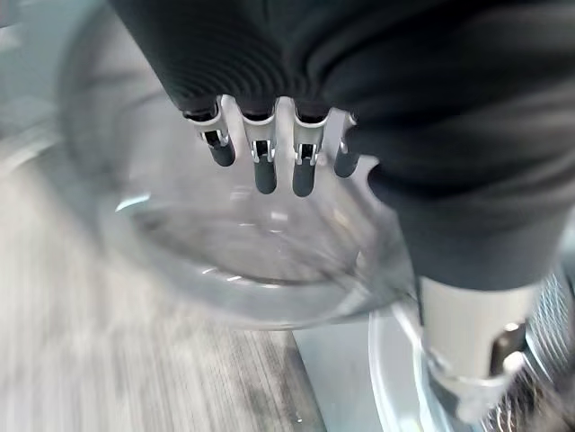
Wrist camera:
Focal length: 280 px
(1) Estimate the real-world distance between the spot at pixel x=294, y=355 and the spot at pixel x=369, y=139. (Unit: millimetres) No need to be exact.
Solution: 594 mm
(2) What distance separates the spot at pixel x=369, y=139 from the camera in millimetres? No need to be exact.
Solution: 64 mm
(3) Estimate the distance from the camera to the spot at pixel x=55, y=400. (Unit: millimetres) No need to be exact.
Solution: 417 mm
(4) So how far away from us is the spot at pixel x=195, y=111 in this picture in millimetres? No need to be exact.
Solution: 106 mm
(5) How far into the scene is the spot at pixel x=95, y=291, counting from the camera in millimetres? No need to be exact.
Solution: 529 mm
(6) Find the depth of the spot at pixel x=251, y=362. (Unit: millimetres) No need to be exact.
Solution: 560 mm
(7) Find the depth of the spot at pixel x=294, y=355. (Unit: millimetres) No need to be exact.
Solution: 588 mm
